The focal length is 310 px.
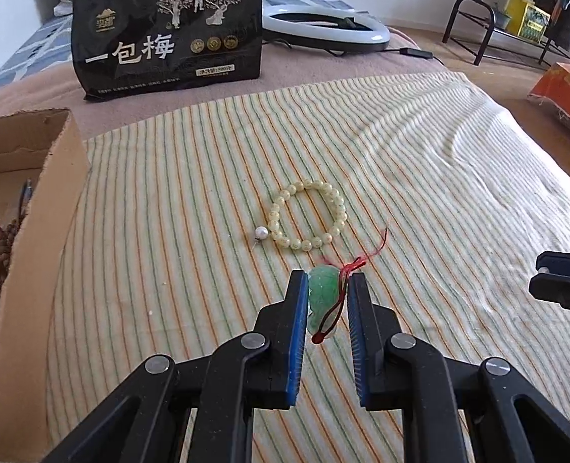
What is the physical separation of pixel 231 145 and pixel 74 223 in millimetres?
153

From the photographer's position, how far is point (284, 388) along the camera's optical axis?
0.068 meters

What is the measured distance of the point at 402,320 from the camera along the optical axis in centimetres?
18.4

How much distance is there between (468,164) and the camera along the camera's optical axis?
0.913ft

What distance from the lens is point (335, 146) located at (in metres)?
0.275

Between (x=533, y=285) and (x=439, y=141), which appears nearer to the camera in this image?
(x=533, y=285)

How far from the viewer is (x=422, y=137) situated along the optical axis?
11.65 inches

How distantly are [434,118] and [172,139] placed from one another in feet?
0.960

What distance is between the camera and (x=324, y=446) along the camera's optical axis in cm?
13.8

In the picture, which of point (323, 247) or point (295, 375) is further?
point (323, 247)

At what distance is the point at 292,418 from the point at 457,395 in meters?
0.113

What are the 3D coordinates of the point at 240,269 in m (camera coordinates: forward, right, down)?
(0.199, -0.029, 0.025)

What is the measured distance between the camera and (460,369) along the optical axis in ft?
0.219

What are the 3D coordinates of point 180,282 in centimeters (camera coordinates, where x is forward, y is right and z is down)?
(19.0, -6.7, 3.3)

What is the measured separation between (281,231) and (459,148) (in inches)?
8.91

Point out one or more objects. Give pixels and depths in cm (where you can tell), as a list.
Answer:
- cardboard box (42, 246)
- ring light (324, 28)
- single pearl earring (260, 231): 21.1 cm
- green jade pendant (322, 293): 12.1 cm
- black snack bag (169, 28): 28.3 cm
- cream bead bracelet (307, 214)

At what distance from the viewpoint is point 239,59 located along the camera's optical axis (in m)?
0.324

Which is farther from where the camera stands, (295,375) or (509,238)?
(509,238)
